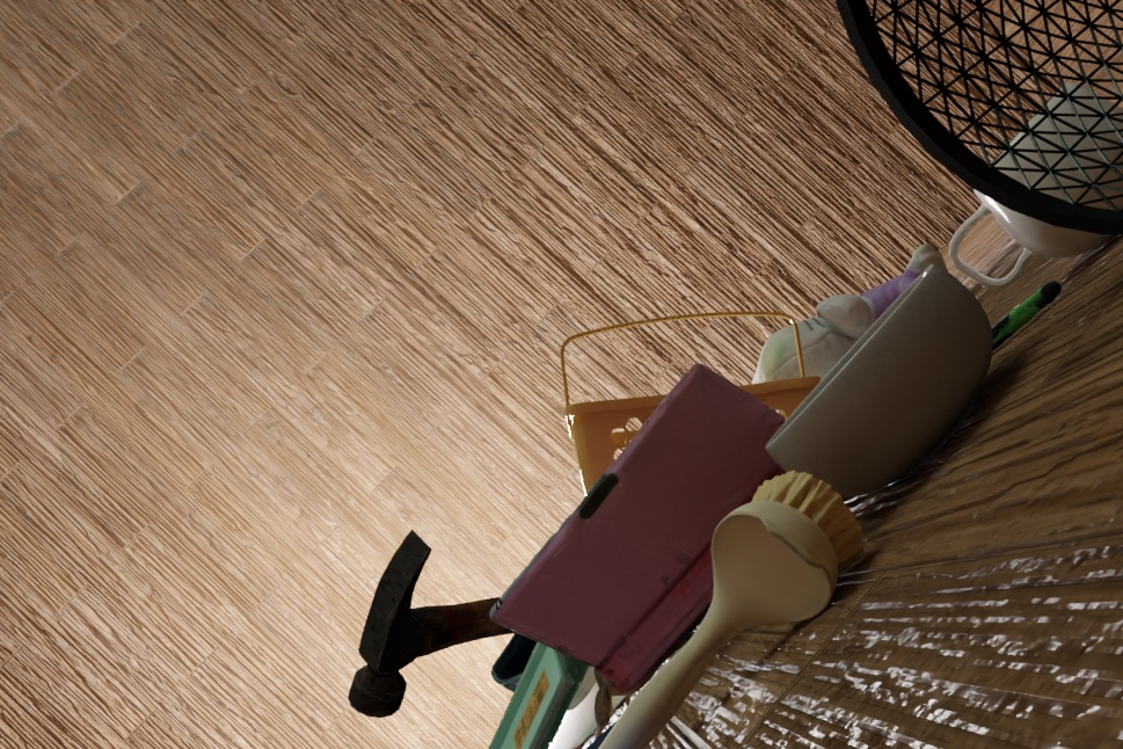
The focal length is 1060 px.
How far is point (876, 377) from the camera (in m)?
0.520
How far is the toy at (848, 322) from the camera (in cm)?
98.8
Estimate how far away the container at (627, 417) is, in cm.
80.2
